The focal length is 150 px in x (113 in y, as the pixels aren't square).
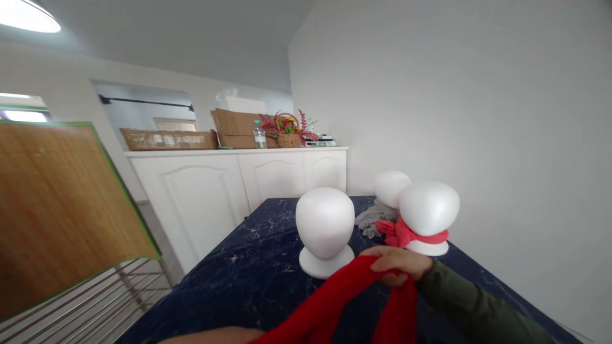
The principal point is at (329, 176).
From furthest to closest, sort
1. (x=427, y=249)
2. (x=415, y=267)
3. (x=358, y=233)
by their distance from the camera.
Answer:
(x=358, y=233), (x=427, y=249), (x=415, y=267)

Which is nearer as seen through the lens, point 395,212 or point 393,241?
point 393,241

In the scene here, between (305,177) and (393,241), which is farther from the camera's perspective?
(305,177)

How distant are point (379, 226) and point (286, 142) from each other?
80.3cm

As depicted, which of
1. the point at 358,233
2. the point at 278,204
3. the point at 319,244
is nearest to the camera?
the point at 319,244

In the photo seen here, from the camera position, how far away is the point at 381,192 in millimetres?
660

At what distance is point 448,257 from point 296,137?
994 mm

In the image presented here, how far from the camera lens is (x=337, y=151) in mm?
1211

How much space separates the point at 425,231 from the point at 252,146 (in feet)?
3.31

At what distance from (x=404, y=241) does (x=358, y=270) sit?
0.993 feet

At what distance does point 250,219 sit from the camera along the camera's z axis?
719 millimetres

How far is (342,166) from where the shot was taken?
1319 mm

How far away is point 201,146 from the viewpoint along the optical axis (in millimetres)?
764

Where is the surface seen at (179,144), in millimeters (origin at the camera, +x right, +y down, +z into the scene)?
(-728, -205, 731)

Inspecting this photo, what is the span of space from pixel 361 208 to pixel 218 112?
104.1cm

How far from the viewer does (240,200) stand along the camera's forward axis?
0.95m

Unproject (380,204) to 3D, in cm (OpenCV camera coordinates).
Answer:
(23.2, 16.4, 67.3)

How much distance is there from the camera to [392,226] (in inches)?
20.25

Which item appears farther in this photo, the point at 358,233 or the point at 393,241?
the point at 358,233

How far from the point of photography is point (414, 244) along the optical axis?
1.564 feet

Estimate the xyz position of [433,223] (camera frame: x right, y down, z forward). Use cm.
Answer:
(29.8, 17.8, 42.9)

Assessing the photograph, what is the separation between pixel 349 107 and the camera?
1.99 m

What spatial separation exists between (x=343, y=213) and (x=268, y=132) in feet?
3.04
